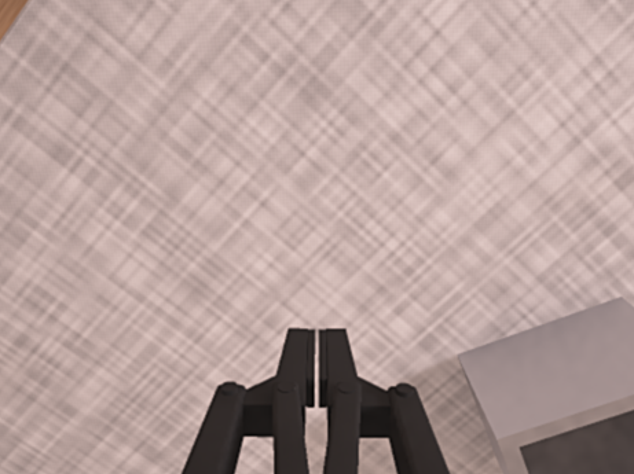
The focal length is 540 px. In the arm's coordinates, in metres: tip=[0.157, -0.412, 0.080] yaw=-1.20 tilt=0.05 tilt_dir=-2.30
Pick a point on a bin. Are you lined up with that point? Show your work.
Bin: pixel (608, 455)
Where the gripper would land: (313, 233)
Error right in the picture ≈ 0.160 m
Error up in the picture ≈ -0.117 m
Picture right, in the arm's axes = (cos(yaw), sin(yaw)) = (cos(-1.20), sin(-1.20)) = (0.362, -0.932)
Picture up, in the arm's axes = (-sin(yaw), cos(yaw)) = (0.932, 0.362)
Move = error right * picture right + error up * picture up = 0.160 * (0.362, -0.932) + (-0.117) * (0.932, 0.362) = (-0.051, -0.191) m
New position = tip + move = (0.157, -0.412) + (-0.051, -0.191) = (0.106, -0.603) m
Length of the move = sqrt((-0.051)^2 + (-0.191)^2) = 0.198 m
Lined up (within 0.02 m)? 0.198 >= 0.02, so no
